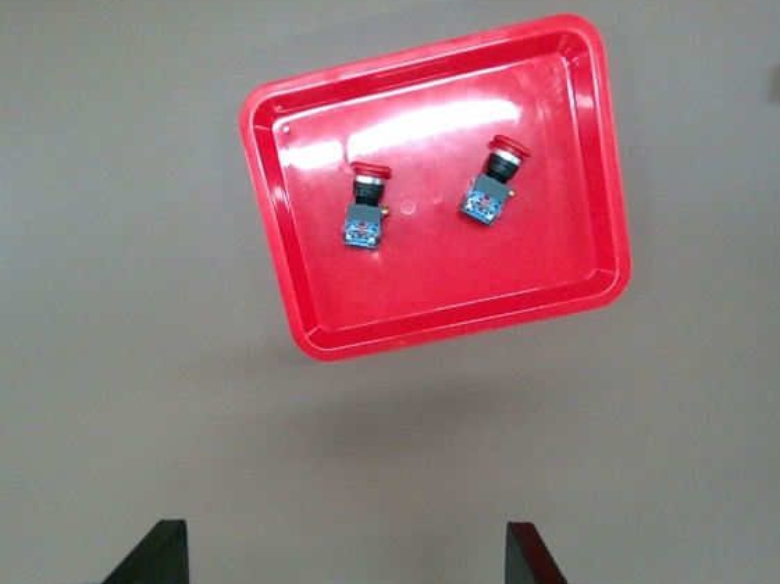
what in-plane offset gets the end effector aligned with the red tray at pixel (420, 111) in the wrist cam view
(A) right: 4.6 centimetres and down: 23.7 centimetres (B) left: 4.6 centimetres and down: 23.7 centimetres (C) right: 4.6 centimetres and up: 23.7 centimetres (D) left: 4.6 centimetres and up: 23.7 centimetres
Answer: (C) right: 4.6 centimetres and up: 23.7 centimetres
how much further forward from fingertips to the red tray at pixel (420, 111)
(A) 23.8 centimetres (B) 36.7 centimetres
Answer: (B) 36.7 centimetres
